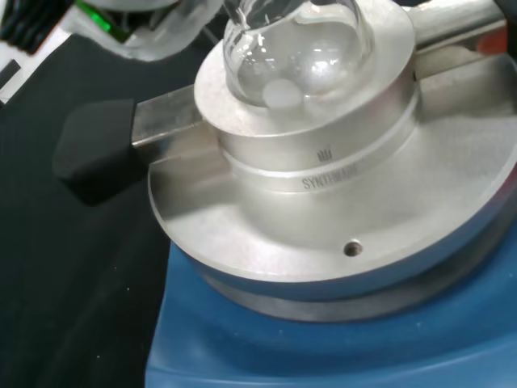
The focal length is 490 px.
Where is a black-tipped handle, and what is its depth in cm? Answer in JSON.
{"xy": [98, 149], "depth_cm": 17.9}
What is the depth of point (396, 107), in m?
0.155
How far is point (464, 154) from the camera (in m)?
0.157
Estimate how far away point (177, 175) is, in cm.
19.2
